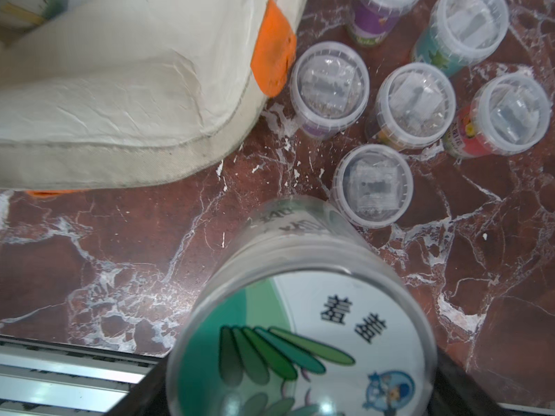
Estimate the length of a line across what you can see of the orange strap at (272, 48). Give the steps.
Physical size ≈ 2.5 cm
Edge pixels: (256, 44), (295, 55)
Apparent size = √((295 − 256)² + (55 − 44)²) = 41 px
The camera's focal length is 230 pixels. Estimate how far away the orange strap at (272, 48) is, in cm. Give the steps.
Depth = focal length × physical size / apparent size = 230 × 2.5 / 41 = 14.0 cm
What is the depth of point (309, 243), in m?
0.067
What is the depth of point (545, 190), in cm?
29.3
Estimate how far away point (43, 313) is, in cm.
23.5
